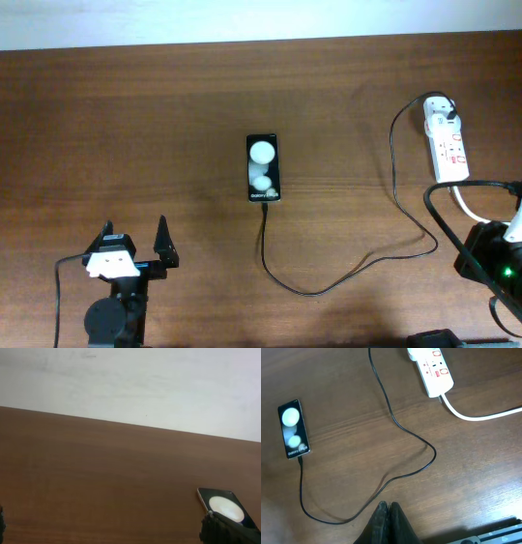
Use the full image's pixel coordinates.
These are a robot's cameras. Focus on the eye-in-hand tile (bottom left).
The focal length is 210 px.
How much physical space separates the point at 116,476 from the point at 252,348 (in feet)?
1.550

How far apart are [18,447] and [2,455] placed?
0.129ft

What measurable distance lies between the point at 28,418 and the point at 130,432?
0.912 ft

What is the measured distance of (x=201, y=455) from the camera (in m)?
0.551

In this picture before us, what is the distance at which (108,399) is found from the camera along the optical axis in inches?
23.28

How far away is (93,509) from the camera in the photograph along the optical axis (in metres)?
0.324

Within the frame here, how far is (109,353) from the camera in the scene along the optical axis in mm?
534

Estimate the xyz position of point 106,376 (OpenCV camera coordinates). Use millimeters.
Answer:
(-63, -185, 561)

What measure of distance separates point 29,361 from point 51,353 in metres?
0.060

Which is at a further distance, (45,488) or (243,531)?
(45,488)

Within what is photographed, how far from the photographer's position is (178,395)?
0.605 meters

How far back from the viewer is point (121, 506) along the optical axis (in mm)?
342

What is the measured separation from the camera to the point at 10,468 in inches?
14.28

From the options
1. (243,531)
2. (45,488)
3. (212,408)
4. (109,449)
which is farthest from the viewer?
(212,408)

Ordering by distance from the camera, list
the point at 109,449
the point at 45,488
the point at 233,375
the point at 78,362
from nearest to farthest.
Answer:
the point at 45,488 < the point at 109,449 < the point at 78,362 < the point at 233,375

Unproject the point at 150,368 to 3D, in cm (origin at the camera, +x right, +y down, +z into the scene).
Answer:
(5.0, -20.2, 56.2)

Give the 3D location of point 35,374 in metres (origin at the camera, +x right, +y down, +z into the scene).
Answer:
(-0.250, -0.189, 0.539)

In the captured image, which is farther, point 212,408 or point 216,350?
point 212,408

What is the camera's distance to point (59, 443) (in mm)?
466

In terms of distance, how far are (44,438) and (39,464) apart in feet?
0.318

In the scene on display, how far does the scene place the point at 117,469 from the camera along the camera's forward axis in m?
0.429

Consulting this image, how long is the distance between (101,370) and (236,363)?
34.9 centimetres
